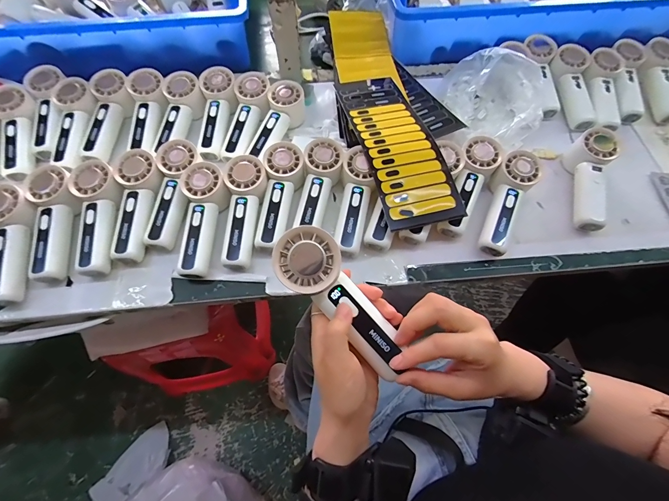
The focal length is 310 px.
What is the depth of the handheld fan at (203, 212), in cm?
42.8
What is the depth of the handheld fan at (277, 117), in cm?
50.3
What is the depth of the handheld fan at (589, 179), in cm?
46.7
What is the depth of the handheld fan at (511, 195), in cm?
44.9
